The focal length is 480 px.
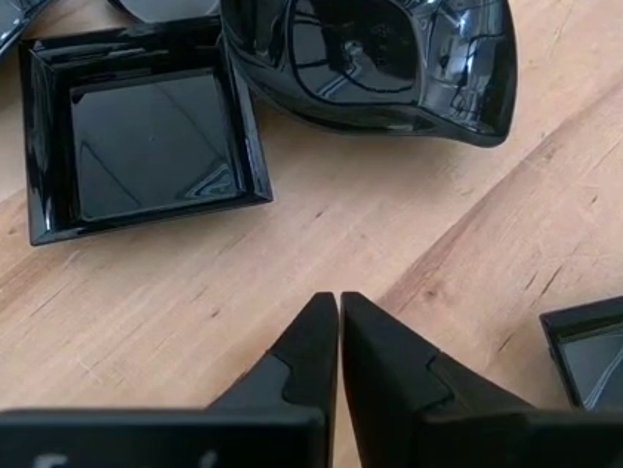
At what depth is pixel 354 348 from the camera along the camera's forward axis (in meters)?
0.089

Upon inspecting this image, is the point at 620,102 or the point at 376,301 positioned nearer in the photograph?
the point at 376,301

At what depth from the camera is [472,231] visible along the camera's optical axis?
0.482 ft

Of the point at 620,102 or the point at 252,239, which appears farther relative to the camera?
the point at 620,102

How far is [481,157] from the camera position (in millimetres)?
155

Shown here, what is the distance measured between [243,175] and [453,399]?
94 mm

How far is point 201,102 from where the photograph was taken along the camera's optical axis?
0.149m

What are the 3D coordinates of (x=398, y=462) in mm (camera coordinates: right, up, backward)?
(12, -32, -67)

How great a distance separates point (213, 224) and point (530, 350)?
0.322 feet

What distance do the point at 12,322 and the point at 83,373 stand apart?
0.97 inches

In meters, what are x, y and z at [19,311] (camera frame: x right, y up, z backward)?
(-0.080, -0.021, -0.128)

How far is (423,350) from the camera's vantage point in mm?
76

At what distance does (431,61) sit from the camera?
0.155 meters

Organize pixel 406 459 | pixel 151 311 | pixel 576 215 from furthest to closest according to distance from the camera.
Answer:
pixel 576 215
pixel 151 311
pixel 406 459

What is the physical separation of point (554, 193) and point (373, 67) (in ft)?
0.231

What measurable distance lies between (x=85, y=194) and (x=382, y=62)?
0.102 m

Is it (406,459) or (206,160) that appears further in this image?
(206,160)

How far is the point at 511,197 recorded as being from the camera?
0.152 meters

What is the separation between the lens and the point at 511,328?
0.139 metres

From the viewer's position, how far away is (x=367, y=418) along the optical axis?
8.3 centimetres

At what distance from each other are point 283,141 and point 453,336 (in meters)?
0.077

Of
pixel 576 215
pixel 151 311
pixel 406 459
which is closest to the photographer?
pixel 406 459

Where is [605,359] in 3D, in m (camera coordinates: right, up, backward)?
(0.082, -0.035, -0.135)
